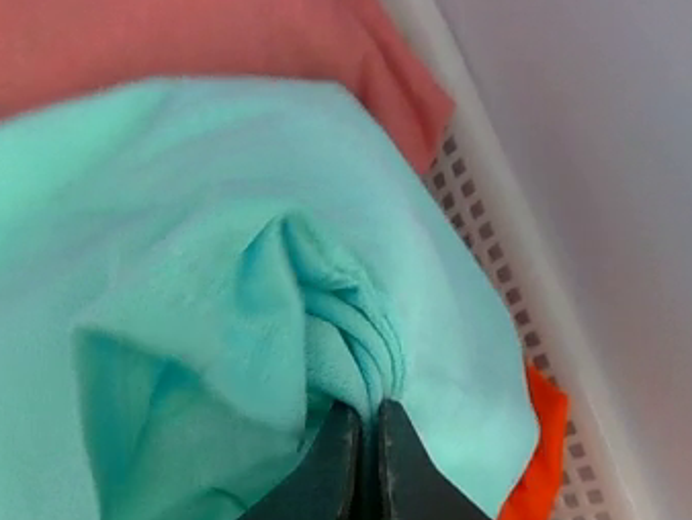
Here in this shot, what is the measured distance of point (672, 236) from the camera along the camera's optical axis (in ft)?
0.943

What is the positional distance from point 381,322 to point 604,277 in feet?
0.664

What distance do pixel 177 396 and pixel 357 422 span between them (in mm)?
38

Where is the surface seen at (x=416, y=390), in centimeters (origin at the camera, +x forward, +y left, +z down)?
(14.8, -1.3, 2.4)

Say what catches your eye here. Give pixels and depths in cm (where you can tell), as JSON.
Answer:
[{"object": "orange t-shirt", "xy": [543, 445]}, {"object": "white mesh basket", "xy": [533, 250]}, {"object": "mint-teal t-shirt", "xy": [132, 301], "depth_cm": 14.8}]

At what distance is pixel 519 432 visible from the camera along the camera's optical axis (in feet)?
0.547

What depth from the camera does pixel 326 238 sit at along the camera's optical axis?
152mm

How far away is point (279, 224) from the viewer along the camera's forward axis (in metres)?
0.151

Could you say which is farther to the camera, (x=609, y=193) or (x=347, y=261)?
(x=609, y=193)

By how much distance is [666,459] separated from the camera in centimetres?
31.8

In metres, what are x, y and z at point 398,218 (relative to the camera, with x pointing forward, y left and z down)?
(0.162, -0.011, -0.008)

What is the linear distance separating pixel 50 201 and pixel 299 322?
0.078 m

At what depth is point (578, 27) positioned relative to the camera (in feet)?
0.988

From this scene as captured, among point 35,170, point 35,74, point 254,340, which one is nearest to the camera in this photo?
point 254,340

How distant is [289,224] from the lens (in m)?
0.152

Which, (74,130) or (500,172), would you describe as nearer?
(74,130)

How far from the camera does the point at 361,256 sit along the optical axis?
0.153 m

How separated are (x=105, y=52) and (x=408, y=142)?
5.30 inches
